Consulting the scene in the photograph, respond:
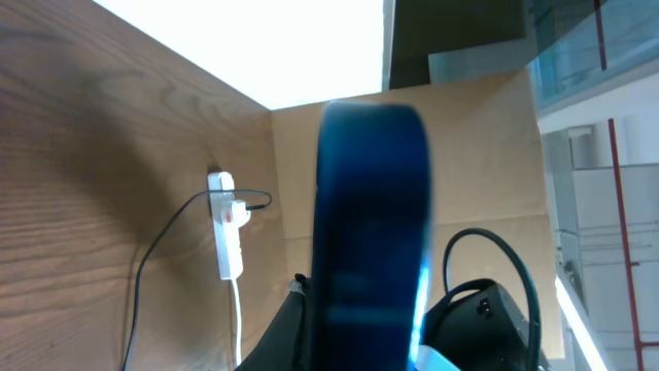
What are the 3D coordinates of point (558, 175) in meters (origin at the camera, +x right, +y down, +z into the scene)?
(2.105, -0.094, 3.085)

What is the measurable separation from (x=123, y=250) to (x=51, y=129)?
0.16m

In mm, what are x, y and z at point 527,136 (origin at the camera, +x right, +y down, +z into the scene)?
(542, -137, 922)

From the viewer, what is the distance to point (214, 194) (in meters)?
0.63

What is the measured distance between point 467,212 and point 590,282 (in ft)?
8.64

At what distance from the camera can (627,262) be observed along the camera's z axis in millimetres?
2678

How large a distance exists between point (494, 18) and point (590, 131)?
2.68 meters

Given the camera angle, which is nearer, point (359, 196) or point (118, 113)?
point (359, 196)

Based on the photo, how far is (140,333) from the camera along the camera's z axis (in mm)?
421

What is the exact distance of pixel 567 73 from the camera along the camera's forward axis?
2898 mm

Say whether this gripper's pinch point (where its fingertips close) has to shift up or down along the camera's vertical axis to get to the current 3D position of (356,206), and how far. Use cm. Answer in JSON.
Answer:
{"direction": "up", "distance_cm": 3.0}

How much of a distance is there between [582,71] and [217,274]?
11.003 ft

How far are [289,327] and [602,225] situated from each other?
3.49 metres

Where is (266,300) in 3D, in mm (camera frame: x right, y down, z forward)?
(-168, 292, 851)

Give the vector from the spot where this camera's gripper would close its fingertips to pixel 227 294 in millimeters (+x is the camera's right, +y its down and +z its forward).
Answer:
(-206, 180, 562)

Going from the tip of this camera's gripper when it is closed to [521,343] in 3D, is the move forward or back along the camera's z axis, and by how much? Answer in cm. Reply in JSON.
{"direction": "forward", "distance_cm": 9.4}

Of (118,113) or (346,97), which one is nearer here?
(118,113)

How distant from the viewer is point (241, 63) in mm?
671

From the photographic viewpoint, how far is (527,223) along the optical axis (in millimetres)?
927

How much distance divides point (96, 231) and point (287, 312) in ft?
1.29

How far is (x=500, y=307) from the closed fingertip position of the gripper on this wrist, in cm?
15.9

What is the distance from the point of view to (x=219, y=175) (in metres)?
0.63

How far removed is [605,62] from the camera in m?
2.62

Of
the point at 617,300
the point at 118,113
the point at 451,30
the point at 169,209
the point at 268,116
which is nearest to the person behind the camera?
the point at 118,113

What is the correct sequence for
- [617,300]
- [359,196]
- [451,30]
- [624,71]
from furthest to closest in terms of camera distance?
[617,300] > [624,71] > [451,30] > [359,196]

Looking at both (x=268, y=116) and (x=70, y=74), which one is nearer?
(x=70, y=74)

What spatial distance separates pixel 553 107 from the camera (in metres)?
2.61
